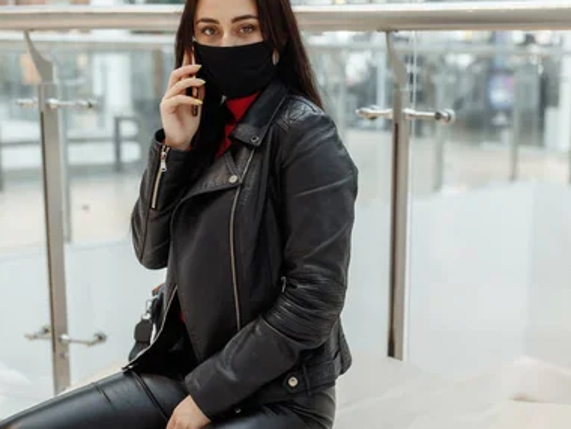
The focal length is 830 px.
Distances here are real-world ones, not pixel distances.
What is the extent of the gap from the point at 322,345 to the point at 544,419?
18.1 inches

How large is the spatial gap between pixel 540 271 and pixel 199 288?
3724 mm

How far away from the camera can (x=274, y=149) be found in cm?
136

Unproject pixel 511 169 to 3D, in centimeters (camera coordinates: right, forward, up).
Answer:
(189, 681, 38)

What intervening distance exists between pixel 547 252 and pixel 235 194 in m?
3.90

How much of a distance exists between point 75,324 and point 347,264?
4.89ft

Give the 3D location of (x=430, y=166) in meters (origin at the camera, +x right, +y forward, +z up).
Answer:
(1.12, 6.33, 0.37)

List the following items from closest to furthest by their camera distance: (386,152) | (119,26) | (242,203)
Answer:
(242,203), (119,26), (386,152)

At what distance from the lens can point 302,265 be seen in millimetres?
1303

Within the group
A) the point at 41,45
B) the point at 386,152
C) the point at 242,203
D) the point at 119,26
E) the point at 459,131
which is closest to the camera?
the point at 242,203

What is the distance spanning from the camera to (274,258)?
1352 millimetres

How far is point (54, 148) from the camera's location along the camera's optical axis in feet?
7.62

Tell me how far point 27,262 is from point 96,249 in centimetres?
59

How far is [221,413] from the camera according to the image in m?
1.32

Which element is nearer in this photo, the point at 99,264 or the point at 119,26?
the point at 119,26

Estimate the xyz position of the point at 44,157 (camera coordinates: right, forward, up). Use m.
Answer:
(-0.66, 2.31, 0.16)

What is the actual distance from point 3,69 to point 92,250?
156cm

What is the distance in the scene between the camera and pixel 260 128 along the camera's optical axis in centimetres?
136

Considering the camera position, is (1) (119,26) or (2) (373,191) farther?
(2) (373,191)

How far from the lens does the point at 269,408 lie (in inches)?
52.0

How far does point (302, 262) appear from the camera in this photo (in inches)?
51.3

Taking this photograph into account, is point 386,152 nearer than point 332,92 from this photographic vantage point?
Yes

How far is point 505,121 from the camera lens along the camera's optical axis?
701 cm
